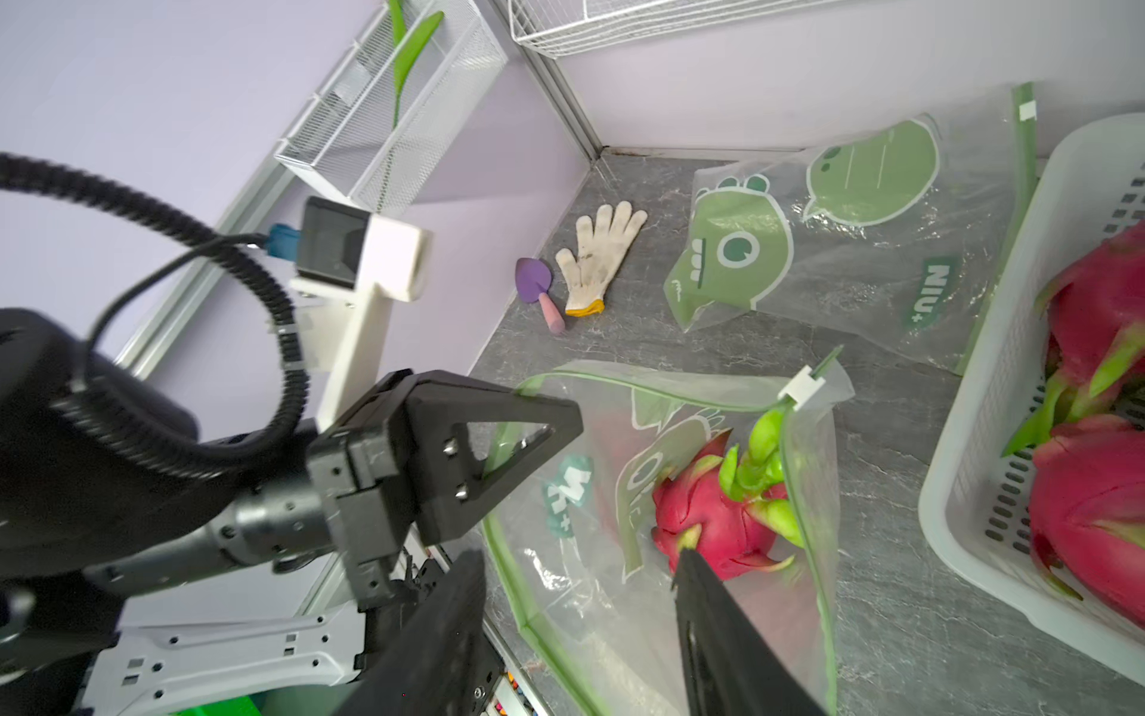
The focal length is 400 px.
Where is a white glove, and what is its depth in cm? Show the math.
Pixel: (602, 247)
Edge pixels: (565, 312), (612, 212)
Apparent span = √((612 − 565)² + (312 − 212)²) = 110 px
Real span ≈ 19.4 cm
Distance = focal length × real span / apparent span = 400 × 19.4 / 110 = 70.5 cm
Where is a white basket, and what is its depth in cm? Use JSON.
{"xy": [383, 177], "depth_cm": 45.4}
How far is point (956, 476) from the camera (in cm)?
27.4
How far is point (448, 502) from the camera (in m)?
0.174
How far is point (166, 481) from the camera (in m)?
0.140
